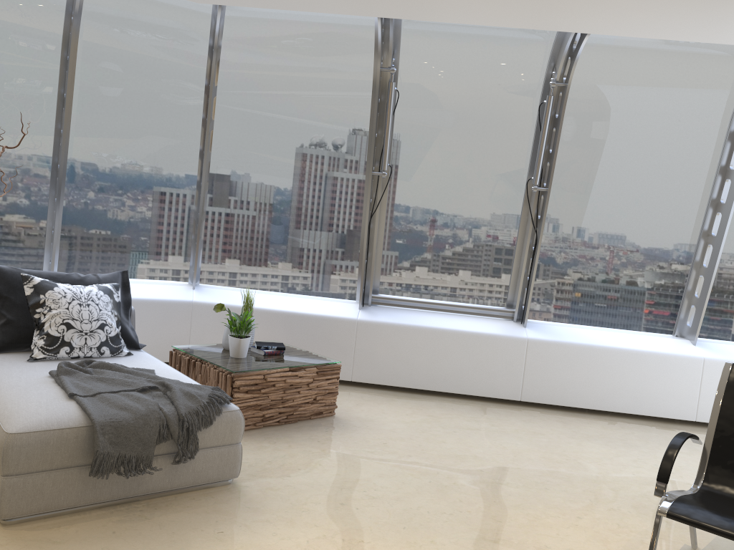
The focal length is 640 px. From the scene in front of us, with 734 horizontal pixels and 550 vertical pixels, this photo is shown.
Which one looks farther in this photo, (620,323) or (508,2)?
(620,323)

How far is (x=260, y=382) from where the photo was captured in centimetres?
435

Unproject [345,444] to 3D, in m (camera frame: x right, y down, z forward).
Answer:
(-0.15, 1.13, 4.25)

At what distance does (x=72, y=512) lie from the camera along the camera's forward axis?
9.58 feet

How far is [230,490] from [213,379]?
3.79 ft

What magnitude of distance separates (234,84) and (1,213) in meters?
2.28

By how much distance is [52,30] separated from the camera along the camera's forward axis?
199 inches

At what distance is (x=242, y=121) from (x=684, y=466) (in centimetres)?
457

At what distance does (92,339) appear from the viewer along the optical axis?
4014 mm

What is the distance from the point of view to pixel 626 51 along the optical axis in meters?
5.14

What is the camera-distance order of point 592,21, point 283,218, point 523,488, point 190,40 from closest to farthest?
point 523,488, point 592,21, point 190,40, point 283,218

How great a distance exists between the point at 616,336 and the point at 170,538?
4.43 meters

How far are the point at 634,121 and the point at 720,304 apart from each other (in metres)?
1.95

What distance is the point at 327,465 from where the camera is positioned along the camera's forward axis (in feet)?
12.6

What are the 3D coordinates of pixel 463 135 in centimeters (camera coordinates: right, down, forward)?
(86, -124, 567)

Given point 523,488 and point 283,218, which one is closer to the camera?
point 523,488

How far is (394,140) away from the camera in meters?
5.75

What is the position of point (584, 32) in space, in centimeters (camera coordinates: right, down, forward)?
(146, -163, 426)

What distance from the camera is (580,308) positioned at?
611 cm

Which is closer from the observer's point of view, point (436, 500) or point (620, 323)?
point (436, 500)

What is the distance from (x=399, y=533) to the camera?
3056mm

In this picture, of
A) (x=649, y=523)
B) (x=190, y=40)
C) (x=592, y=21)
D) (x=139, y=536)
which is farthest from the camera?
(x=190, y=40)

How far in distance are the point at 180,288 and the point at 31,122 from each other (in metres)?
1.89
